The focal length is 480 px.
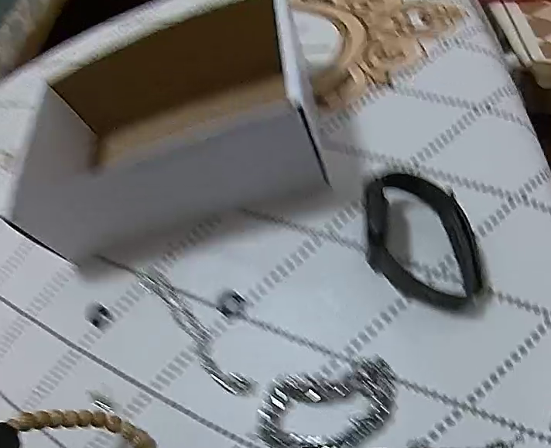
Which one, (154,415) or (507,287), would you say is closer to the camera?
(507,287)

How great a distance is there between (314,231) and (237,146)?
0.212 feet

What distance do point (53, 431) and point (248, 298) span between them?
151 mm

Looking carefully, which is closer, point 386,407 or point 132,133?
point 386,407

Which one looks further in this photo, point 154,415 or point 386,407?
point 154,415

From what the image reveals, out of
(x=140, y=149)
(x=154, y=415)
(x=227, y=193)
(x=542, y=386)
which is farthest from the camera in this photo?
(x=140, y=149)

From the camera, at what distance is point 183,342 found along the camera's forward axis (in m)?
0.254

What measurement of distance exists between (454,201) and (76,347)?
9.34 inches

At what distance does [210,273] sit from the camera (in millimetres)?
270

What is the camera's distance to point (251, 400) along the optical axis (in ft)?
0.740

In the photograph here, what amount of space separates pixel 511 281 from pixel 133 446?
0.216 meters

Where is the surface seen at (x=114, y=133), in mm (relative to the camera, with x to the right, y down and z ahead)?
(-126, -75, 360)

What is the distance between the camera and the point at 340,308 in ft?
0.773

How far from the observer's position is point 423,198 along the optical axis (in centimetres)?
23.9

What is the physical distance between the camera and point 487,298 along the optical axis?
215 mm

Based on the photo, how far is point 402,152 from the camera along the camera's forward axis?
0.893 ft

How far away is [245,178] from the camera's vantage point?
0.260 m

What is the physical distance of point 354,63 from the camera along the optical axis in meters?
0.324

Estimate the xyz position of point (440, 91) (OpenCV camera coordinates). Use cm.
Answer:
(10.2, -8.9, 28.8)

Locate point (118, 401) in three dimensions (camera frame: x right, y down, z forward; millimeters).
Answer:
(-92, 96, 249)

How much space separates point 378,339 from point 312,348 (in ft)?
0.109

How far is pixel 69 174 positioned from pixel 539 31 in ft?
2.167

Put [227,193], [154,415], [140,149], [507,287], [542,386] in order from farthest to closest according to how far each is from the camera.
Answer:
[140,149], [227,193], [154,415], [507,287], [542,386]
